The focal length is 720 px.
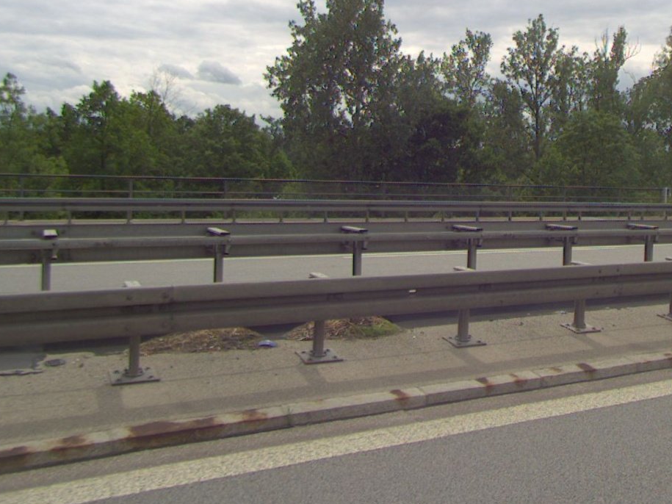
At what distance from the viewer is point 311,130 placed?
5858 centimetres

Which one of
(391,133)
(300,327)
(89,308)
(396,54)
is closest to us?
(89,308)

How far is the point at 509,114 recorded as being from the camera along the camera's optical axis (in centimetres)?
6987

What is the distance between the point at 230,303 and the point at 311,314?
583mm

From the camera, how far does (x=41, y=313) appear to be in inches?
184

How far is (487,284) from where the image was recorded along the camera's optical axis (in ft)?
19.8

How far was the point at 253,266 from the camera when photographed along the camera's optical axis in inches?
397

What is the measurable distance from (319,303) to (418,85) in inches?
2008

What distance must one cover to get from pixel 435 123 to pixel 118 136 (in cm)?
3283

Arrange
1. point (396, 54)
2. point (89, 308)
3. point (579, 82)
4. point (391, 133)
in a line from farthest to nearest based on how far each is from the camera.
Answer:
1. point (579, 82)
2. point (396, 54)
3. point (391, 133)
4. point (89, 308)

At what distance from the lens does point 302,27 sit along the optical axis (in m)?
51.4

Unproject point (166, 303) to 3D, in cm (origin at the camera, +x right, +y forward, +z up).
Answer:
(-109, 501, -31)

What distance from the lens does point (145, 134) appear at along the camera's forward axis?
238 feet

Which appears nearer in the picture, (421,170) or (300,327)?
(300,327)

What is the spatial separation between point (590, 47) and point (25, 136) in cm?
5096

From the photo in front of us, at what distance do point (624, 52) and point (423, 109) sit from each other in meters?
28.0

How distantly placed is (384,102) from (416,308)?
154 feet

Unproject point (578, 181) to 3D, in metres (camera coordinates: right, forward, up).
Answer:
(19.24, 55.26, 5.24)

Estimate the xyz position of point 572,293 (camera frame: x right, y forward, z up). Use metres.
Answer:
(2.09, 6.22, -0.36)

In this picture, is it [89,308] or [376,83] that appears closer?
[89,308]

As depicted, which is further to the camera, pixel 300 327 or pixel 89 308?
pixel 300 327

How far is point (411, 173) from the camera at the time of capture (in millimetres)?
56563

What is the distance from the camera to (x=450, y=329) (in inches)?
248
